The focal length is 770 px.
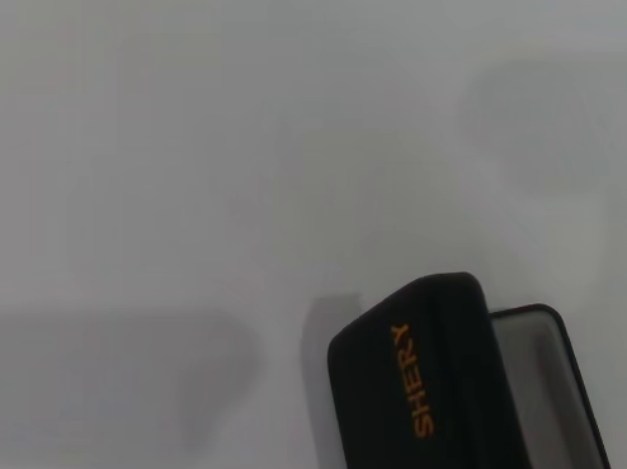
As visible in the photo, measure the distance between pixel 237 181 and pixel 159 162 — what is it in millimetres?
33

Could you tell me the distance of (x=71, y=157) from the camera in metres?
0.311

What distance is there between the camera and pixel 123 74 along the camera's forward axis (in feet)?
1.068

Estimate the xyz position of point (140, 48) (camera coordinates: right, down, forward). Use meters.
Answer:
(-0.074, -0.080, 0.330)

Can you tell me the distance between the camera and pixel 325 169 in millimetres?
304

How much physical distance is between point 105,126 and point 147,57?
36 mm

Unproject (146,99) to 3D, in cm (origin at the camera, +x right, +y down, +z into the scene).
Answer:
(-7.0, -5.6, 32.1)

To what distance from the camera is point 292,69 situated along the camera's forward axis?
328mm

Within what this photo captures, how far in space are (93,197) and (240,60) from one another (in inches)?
3.36

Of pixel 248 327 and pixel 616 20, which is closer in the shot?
pixel 248 327

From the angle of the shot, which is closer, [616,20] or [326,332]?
[326,332]

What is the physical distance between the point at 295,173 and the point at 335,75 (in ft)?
0.170

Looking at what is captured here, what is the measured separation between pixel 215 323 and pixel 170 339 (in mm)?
17

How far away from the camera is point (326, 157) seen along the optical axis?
0.306m

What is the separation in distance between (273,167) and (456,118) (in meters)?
0.080

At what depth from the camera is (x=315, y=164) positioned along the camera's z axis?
1.001ft

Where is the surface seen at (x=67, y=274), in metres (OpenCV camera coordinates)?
(-0.094, 0.015, 0.294)

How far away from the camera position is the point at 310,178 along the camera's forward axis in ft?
0.993

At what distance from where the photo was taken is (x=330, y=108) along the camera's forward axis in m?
0.321

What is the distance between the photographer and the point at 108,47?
33.0 cm
